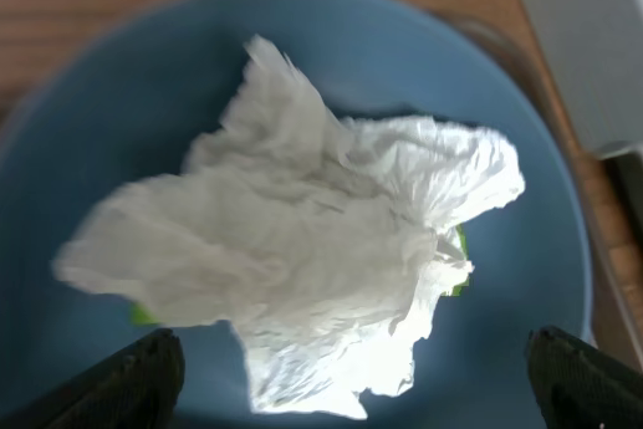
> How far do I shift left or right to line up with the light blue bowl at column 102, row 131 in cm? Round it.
8 to the left
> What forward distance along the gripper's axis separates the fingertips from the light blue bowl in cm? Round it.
6
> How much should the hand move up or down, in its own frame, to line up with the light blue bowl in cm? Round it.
3 up
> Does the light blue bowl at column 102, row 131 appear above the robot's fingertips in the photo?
yes
